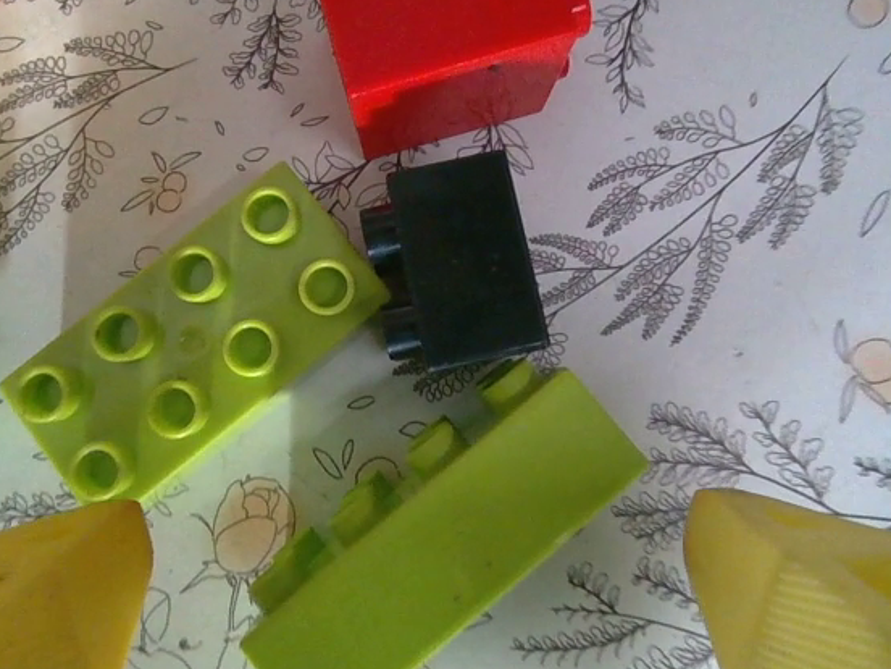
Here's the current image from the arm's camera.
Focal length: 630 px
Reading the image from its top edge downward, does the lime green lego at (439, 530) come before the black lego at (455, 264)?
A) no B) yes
A)
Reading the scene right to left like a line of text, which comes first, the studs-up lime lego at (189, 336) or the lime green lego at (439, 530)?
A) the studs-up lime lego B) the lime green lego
B)
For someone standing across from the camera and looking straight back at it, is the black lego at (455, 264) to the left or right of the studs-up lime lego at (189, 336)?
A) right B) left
B)
